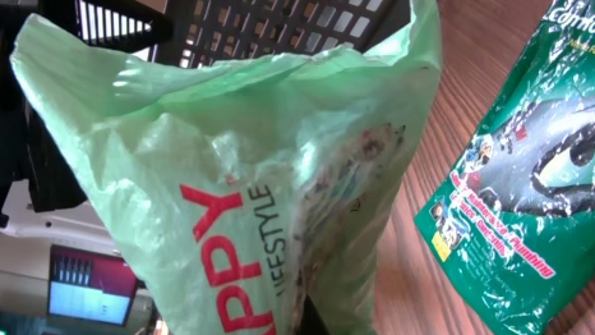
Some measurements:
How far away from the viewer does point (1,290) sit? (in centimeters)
308.1 centimeters
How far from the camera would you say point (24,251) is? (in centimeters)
296.1 centimeters
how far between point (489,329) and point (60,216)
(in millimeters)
360 millimeters
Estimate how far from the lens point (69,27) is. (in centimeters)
23.3 centimeters
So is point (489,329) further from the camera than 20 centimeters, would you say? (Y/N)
Y
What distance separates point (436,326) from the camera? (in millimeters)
336 millimeters
